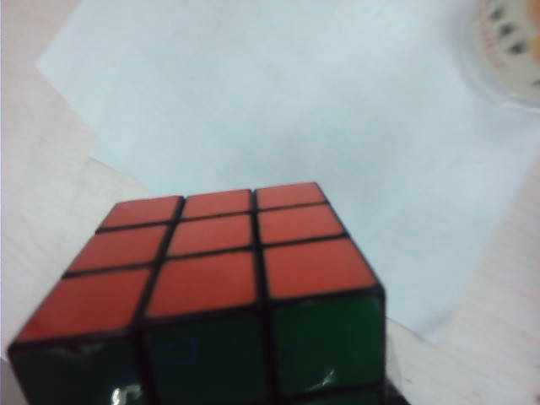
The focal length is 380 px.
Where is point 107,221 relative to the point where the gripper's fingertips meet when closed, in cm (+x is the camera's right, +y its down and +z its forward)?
(-3.5, -3.2, 0.5)

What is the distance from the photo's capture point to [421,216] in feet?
0.610

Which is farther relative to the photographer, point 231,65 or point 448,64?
point 231,65

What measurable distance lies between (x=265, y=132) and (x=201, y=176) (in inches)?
1.72

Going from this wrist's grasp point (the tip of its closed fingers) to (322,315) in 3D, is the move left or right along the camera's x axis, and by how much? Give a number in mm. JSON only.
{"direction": "right", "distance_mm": 17}

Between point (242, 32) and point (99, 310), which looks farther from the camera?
point (242, 32)

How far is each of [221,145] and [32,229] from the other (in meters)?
0.136

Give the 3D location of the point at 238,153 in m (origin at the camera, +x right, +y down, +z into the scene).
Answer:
(-0.020, -0.026, 0.207)

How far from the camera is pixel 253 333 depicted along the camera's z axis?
65mm

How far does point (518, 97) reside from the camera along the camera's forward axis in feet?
0.493

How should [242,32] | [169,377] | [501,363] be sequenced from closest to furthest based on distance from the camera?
[169,377] → [501,363] → [242,32]

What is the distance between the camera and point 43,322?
0.064 m

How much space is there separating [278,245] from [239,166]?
0.129 meters

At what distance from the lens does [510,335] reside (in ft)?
0.587

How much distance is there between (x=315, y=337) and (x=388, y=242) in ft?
0.436

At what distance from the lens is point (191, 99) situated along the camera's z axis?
0.695 ft

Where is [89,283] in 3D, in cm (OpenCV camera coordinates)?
(-3.6, 1.6, 7.4)

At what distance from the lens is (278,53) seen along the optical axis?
199 mm

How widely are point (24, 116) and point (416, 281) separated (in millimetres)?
247

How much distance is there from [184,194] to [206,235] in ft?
0.431

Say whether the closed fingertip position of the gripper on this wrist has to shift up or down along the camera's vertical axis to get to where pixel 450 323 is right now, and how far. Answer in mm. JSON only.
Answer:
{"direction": "down", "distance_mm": 22}

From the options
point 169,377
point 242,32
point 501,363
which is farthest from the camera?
point 242,32

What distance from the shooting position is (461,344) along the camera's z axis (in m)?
0.184

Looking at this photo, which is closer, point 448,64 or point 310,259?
point 310,259

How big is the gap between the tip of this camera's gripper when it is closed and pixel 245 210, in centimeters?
3.5

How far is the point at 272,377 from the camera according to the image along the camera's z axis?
6.8 cm

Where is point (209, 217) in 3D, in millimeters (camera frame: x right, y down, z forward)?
(-17, 4, 99)
